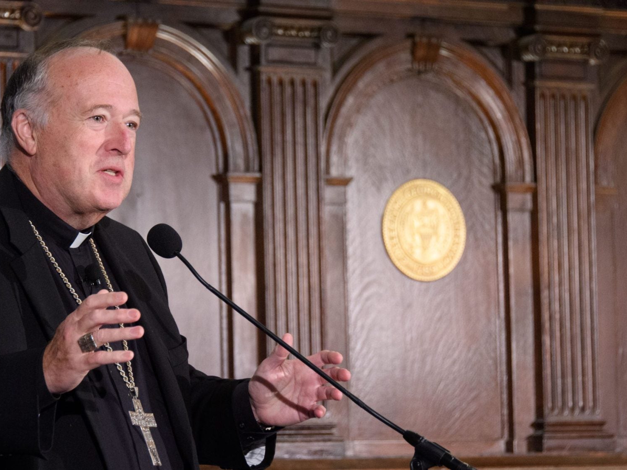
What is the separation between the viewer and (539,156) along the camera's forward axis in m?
13.4

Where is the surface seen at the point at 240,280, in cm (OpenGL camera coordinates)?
(-43, -27, -1227)

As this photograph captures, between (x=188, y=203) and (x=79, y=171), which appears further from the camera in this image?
(x=188, y=203)

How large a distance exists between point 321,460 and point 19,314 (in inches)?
223

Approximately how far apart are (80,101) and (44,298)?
0.61 metres

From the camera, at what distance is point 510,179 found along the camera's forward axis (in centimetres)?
1339

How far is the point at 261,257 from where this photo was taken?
40.4ft

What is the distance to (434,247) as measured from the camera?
43.3ft

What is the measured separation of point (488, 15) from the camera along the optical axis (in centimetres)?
1339

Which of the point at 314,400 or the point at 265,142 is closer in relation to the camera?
the point at 314,400

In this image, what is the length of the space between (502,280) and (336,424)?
1692 millimetres

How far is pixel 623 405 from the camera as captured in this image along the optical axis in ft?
44.9

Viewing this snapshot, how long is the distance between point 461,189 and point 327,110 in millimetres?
1146

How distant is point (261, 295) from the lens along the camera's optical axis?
40.4 feet

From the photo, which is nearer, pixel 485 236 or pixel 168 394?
pixel 168 394

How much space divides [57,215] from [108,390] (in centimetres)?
53

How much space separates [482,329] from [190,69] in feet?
8.72

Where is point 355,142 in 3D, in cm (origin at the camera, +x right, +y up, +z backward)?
(26, 59, -1300)

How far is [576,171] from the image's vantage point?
13.5 metres

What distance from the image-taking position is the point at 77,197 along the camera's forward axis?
4876 millimetres

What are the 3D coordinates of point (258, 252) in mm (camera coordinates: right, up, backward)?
(-330, -109, -12386)
